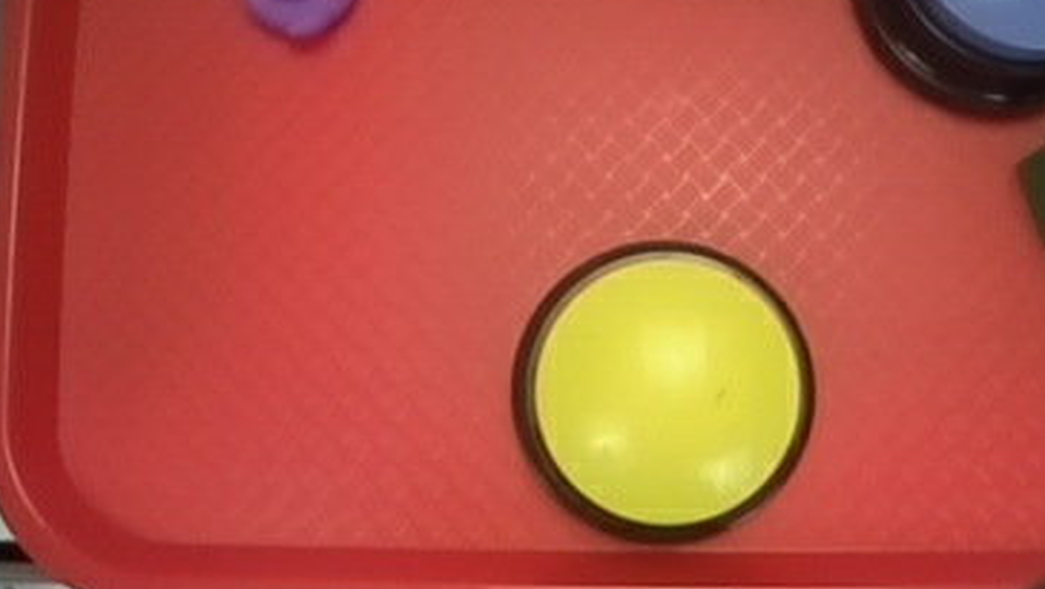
Operator: What width must the gripper clear to close on the yellow button at (667, 369)?
Robot: 7.9 cm.
Operator: Depth estimate for the yellow button at (667, 369), please.
Robot: 25.2 cm.
